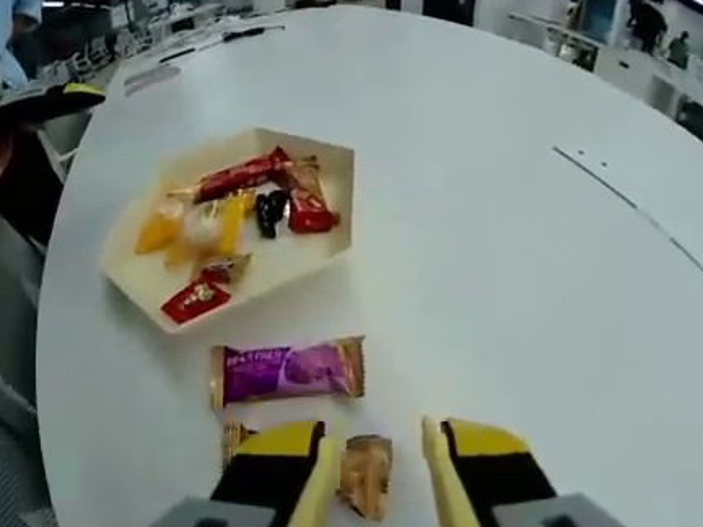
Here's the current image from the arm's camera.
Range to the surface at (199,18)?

Looks like 364.6 cm.

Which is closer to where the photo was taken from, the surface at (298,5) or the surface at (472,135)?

the surface at (472,135)

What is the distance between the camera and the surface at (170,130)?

It's 41.4 cm away.

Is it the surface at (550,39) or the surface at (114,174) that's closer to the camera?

The surface at (114,174), by the look of it.

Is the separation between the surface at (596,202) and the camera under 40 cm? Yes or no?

Yes.

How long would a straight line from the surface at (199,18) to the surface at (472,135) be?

Roughly 531.0 cm in a straight line.

